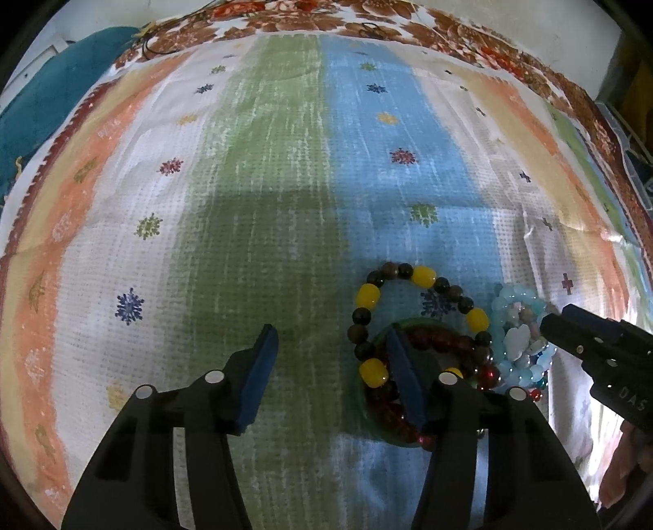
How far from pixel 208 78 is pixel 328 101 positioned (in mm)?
162

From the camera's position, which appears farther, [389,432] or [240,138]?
[240,138]

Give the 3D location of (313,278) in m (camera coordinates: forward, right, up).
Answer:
(0.138, -0.010, -0.005)

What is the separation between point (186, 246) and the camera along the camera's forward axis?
13.7 centimetres

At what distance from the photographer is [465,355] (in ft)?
0.358

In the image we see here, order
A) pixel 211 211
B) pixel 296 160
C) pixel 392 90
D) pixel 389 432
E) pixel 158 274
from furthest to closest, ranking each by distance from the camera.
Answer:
pixel 392 90 > pixel 296 160 > pixel 211 211 > pixel 158 274 > pixel 389 432

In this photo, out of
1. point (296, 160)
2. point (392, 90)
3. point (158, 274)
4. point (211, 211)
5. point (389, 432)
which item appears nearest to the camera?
point (389, 432)

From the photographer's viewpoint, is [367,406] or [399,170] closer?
[367,406]

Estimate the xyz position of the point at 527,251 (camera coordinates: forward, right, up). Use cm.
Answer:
(15.4, 15.6, 1.4)

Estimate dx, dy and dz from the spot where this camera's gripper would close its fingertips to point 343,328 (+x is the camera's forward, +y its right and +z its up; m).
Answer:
(-0.001, 0.007, 0.004)

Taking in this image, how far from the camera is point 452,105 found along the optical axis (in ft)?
0.744

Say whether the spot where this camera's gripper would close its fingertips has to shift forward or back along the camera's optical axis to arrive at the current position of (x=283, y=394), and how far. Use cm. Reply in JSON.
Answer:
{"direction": "back", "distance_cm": 1.8}

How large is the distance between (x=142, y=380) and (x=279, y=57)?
1.221 ft

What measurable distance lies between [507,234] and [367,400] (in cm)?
15.7

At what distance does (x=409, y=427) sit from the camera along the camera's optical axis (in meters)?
0.102

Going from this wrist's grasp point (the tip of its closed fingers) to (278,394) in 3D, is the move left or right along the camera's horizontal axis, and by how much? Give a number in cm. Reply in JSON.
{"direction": "left", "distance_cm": 2.6}

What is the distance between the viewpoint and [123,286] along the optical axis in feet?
0.391

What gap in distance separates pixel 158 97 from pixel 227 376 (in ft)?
1.070

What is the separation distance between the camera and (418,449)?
0.105 meters

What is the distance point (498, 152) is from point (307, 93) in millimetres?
206

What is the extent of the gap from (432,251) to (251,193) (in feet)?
0.404

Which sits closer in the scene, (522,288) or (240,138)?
(522,288)

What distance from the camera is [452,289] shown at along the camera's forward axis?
0.133 meters

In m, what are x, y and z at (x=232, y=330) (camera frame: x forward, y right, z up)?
(0.122, -0.052, -0.032)

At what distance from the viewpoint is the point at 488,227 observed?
15.9cm

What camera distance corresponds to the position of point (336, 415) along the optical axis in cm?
11.1

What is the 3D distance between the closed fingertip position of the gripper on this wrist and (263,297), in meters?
0.041
